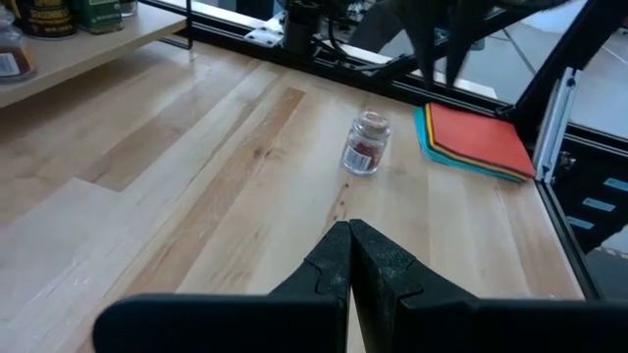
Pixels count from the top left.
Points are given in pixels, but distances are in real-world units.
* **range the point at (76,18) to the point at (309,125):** 29.0 centimetres
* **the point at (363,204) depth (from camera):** 31.1 centimetres
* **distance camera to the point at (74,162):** 27.8 centimetres
